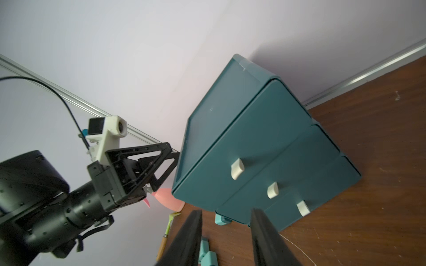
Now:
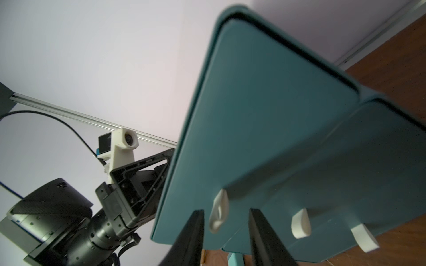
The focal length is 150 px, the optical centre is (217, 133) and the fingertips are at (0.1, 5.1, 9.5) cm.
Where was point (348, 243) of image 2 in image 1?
[296, 215]
